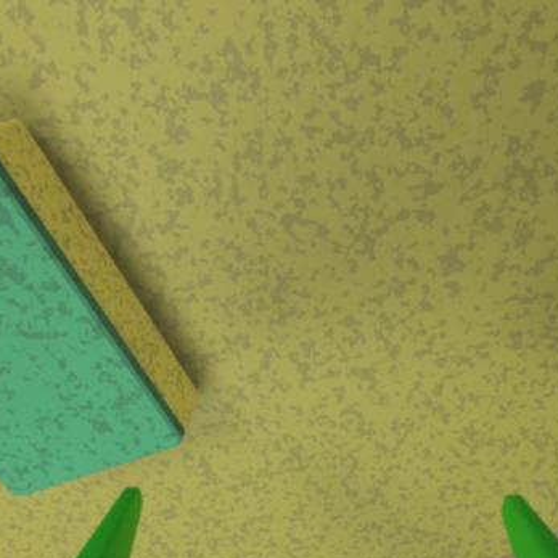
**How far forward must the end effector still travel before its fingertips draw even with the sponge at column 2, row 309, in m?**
0.037 m

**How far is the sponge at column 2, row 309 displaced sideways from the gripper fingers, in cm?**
left 9.2 cm

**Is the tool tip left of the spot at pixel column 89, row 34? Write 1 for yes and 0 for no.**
0

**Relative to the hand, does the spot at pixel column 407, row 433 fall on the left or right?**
right

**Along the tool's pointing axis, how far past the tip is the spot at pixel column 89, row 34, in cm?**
6.4 cm

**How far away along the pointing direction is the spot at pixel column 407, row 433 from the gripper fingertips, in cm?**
5.4 cm

